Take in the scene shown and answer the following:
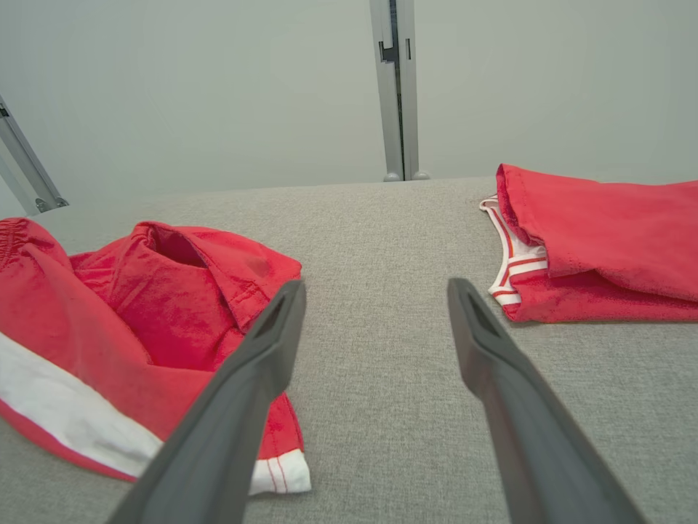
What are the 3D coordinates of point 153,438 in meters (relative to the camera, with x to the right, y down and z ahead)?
(-0.104, 0.094, 0.192)

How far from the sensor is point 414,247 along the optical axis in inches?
12.83

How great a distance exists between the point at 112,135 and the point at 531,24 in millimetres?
971

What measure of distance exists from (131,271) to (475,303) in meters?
0.216

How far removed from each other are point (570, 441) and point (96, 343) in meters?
0.242

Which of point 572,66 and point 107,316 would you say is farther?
point 572,66

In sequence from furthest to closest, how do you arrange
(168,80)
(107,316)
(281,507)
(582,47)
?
(168,80) → (582,47) → (107,316) → (281,507)

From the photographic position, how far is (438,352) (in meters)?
0.231

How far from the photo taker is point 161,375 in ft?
0.629

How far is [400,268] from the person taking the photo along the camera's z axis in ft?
0.987

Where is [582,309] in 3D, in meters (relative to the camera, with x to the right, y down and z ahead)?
(0.152, 0.031, 0.228)

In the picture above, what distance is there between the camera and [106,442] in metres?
0.206

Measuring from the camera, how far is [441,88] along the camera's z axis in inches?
27.83

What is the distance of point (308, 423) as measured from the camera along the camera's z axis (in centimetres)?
20.9

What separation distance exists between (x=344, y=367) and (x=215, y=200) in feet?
1.167

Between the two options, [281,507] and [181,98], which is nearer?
[281,507]

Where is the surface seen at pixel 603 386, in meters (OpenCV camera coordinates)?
(0.146, 0.071, 0.197)

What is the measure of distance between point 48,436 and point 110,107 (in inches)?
35.08

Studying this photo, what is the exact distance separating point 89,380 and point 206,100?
751 millimetres

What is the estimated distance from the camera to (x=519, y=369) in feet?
0.248

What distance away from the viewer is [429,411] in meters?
0.203

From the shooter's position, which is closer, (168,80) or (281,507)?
(281,507)

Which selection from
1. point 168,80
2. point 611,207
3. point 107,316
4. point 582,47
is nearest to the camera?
point 107,316
